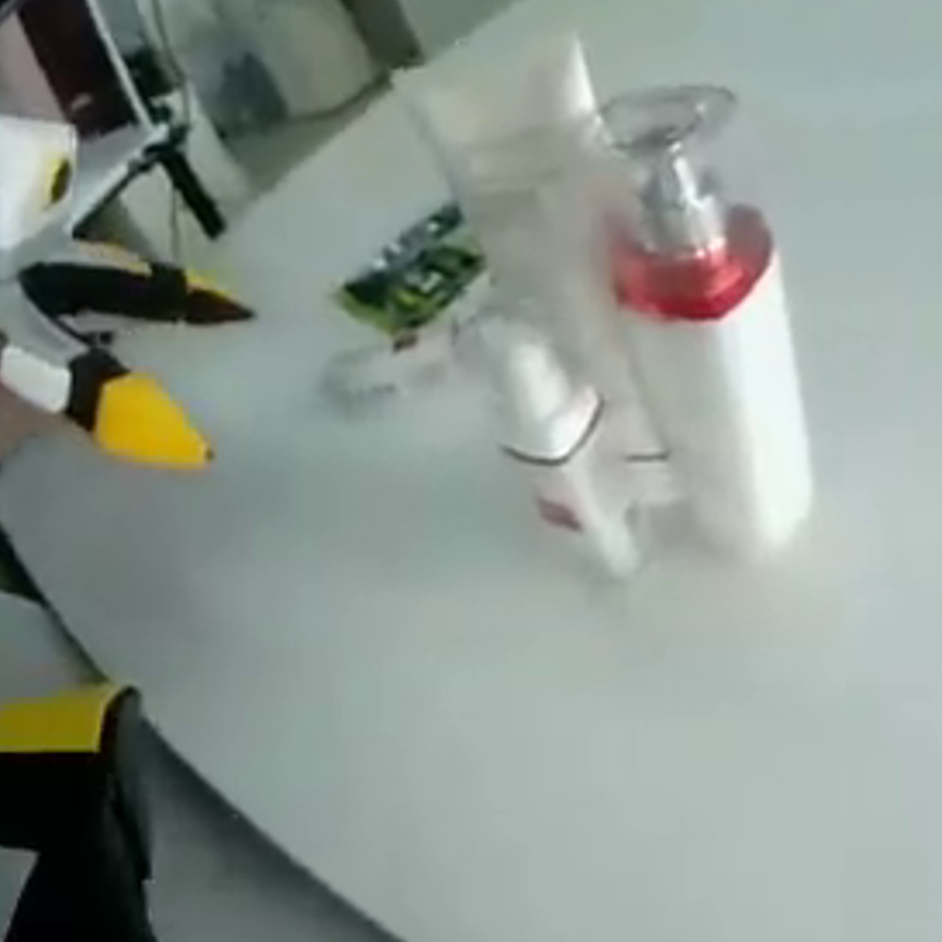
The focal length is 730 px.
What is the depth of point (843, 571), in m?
0.241
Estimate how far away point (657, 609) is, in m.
0.258
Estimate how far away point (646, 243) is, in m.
0.184
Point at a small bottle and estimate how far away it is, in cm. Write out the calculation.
Location: (550, 415)
Edge pixels: (511, 458), (597, 431)
Apparent size = √((597 - 511)² + (458 - 431)²) = 90 px
True size ≈ 2.7 cm
Depth = focal length · true size / apparent size = 730 · 2.7 / 90 = 21.9 cm
